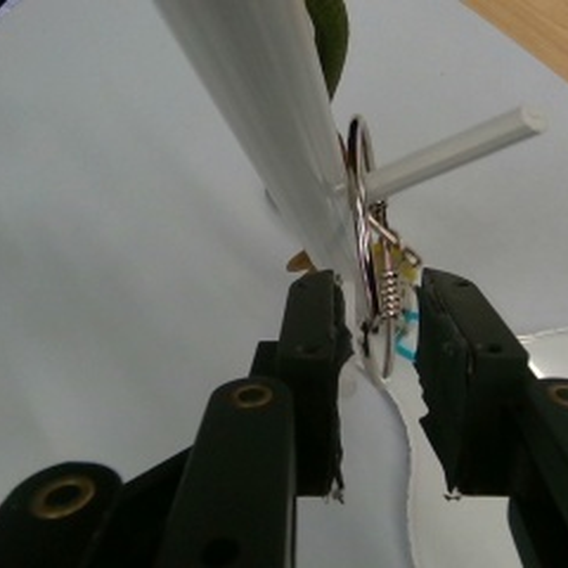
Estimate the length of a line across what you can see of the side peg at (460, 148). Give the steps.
True size ~ 3.9 cm
Edge pixels: (367, 189), (537, 116)
Size in the image = sqrt((537 - 367)**2 + (189 - 116)**2) = 185 px
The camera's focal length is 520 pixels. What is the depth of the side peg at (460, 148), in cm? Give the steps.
Distance from the camera = focal length * true size / size in the image = 520 * 3.9 / 185 = 11.0 cm
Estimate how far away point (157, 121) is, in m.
0.322
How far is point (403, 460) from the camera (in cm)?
24.9
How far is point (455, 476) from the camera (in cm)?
8.2
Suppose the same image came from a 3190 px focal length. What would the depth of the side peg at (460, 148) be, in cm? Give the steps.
Distance from the camera = focal length * true size / size in the image = 3190 * 3.9 / 185 = 67.2 cm
